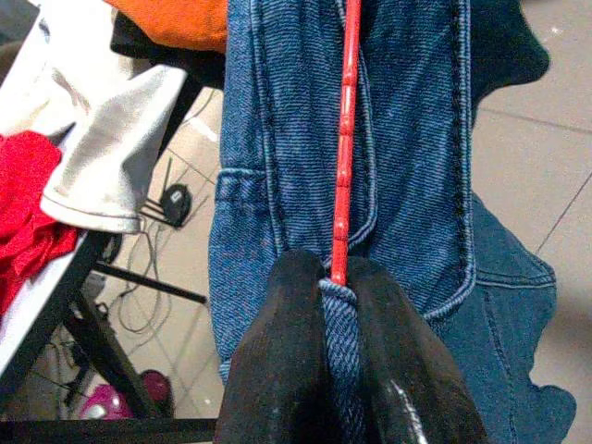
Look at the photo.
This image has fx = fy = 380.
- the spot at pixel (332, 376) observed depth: 6.8 cm
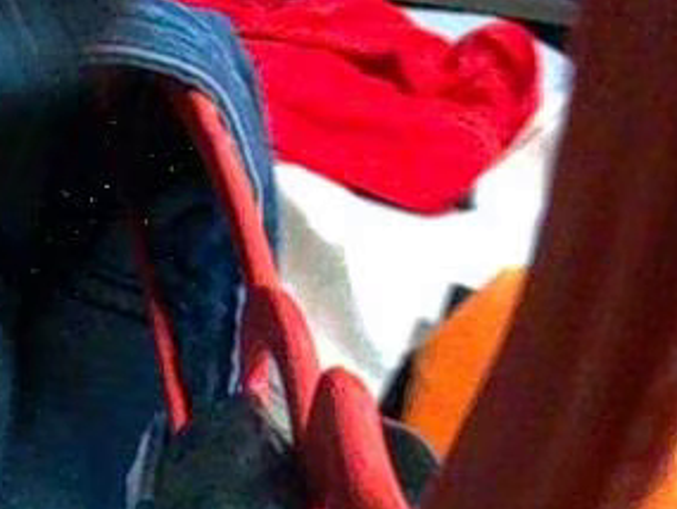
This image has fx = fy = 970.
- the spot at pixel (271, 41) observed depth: 59.0 cm
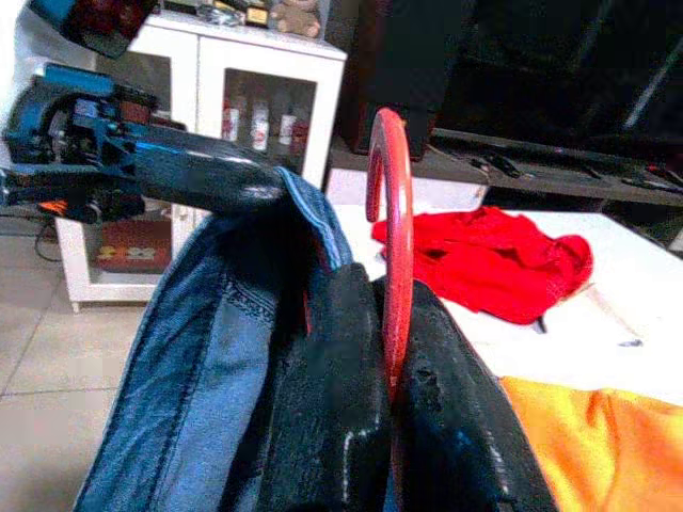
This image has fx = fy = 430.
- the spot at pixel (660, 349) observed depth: 51.9 cm
